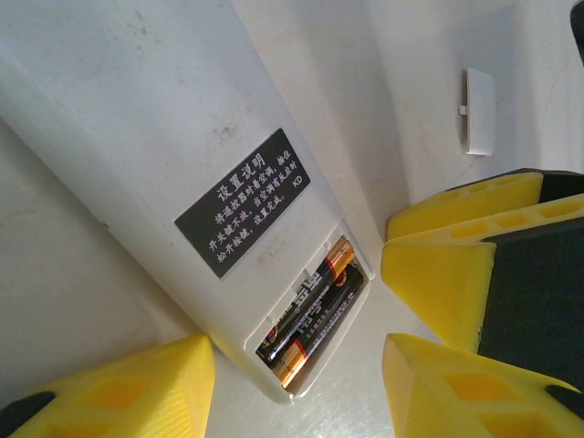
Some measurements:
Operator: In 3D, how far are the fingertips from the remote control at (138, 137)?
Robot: 0.06m
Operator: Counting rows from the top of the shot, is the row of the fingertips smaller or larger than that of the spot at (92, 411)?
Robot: smaller
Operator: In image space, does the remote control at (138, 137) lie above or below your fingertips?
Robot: above
